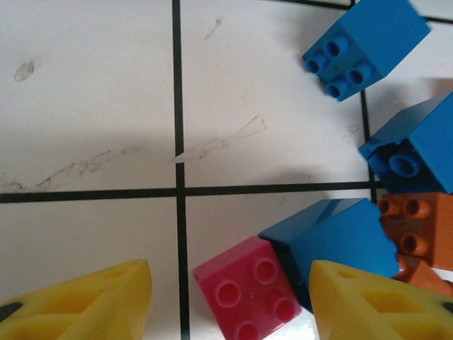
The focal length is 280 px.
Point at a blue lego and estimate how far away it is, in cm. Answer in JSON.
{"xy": [378, 32], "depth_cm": 12.0}
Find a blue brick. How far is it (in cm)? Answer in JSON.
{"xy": [337, 230], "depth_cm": 10.4}
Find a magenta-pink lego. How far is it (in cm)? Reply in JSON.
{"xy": [244, 285], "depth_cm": 10.3}
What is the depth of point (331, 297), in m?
0.076
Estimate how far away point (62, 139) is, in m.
0.114
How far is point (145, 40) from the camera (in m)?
0.127
